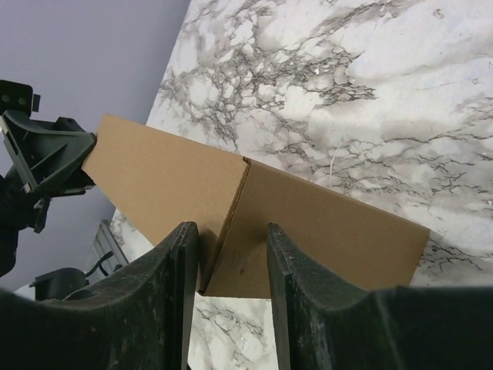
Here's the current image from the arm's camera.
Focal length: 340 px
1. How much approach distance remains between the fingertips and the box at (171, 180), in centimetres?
4.5 cm
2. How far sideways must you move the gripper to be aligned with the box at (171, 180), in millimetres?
37 mm to the left
